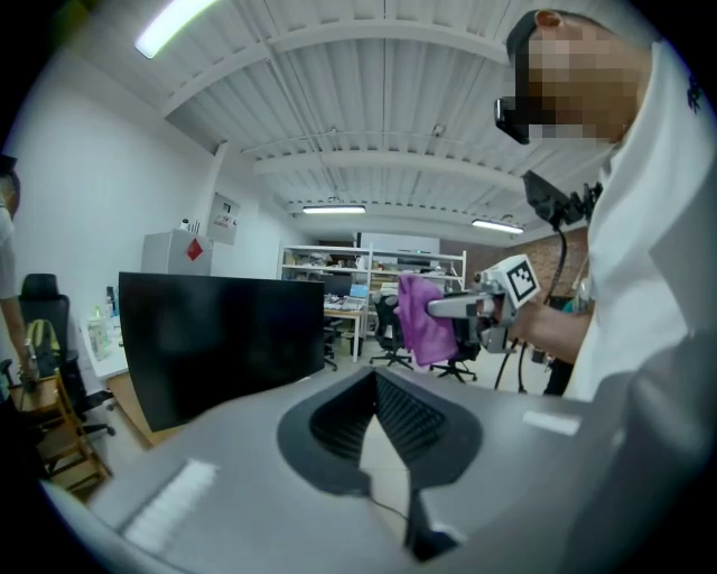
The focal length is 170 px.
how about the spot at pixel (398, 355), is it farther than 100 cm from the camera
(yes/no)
yes

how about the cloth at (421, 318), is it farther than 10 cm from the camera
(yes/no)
yes

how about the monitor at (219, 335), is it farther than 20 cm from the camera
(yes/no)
yes

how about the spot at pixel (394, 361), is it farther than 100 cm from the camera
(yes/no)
yes

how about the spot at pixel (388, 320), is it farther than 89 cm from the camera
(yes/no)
yes

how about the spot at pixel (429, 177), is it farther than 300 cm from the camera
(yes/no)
no

